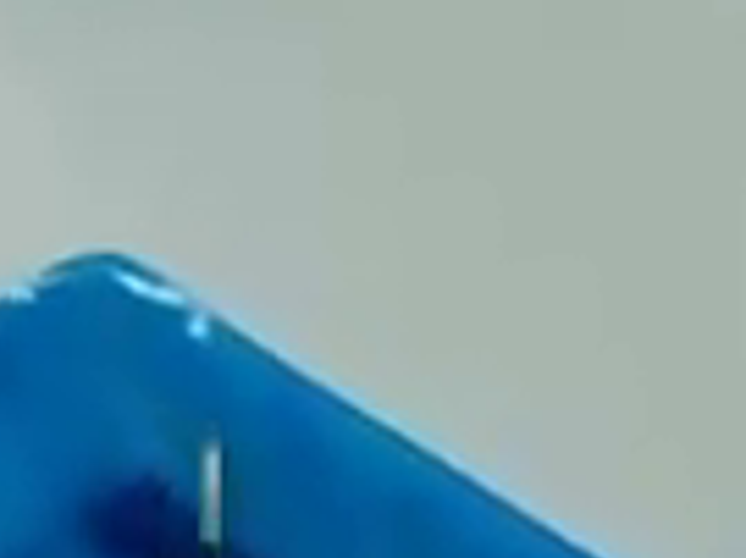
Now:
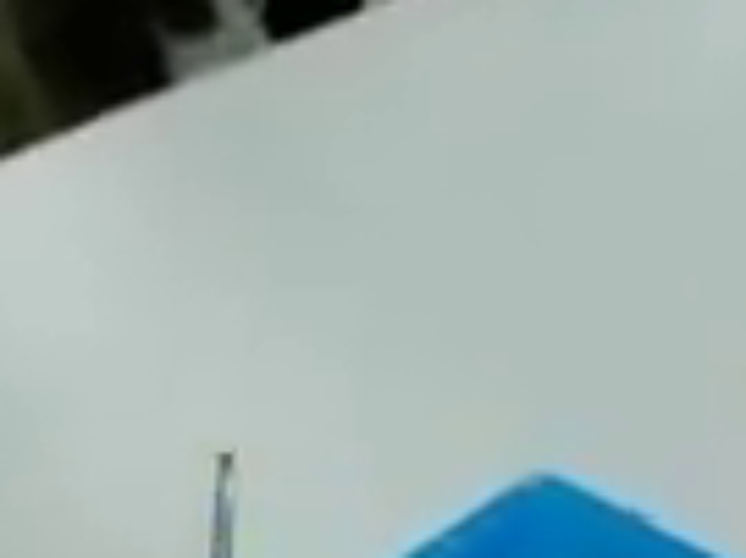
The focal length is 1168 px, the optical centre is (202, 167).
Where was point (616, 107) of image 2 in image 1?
out of view
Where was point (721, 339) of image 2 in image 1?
[421, 114]
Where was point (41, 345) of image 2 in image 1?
out of view
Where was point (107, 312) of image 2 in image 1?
out of view
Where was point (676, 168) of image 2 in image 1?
out of view
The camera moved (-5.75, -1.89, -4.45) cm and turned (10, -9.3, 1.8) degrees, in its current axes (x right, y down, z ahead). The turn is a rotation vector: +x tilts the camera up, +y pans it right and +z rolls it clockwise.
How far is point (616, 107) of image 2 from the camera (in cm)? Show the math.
Match in image 1: out of view, so can't triangulate
Depth: about 57.5 cm
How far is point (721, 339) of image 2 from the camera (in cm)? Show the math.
Match in image 1: (421, 114)
Lens distortion: too large to triangulate
Depth: about 36.5 cm
